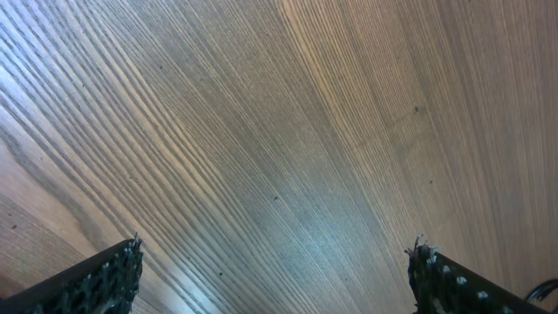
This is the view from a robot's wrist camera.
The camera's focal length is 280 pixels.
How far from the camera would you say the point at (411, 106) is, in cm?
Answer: About 30.1cm.
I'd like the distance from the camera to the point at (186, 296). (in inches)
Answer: About 12.4in.
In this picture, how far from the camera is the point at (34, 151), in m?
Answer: About 0.225m.
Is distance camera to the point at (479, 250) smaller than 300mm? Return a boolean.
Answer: False
